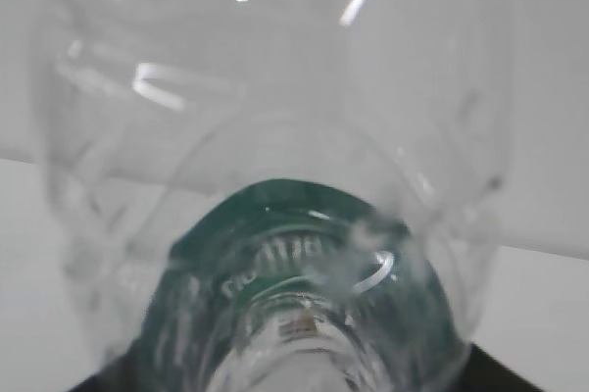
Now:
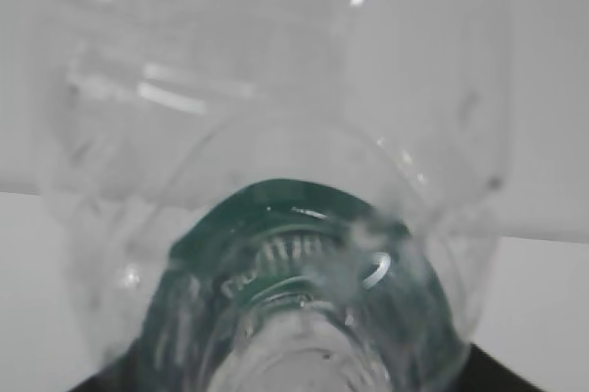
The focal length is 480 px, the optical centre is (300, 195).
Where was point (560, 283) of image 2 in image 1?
out of view
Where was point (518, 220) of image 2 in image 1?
[564, 245]
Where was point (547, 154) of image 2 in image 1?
out of view
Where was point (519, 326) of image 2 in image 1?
[552, 337]
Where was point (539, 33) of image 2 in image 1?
out of view
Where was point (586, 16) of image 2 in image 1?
out of view
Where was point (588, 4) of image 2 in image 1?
out of view
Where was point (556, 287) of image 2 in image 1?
out of view
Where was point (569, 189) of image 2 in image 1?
out of view
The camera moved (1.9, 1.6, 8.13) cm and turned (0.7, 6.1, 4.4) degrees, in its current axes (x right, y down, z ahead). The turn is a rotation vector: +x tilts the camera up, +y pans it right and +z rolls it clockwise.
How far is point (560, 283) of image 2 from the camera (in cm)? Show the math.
In image 1: out of view, so can't triangulate
Depth ≈ 41.0 cm
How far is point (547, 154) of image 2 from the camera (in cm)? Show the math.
In image 1: out of view, so can't triangulate
Depth ≈ 44.3 cm
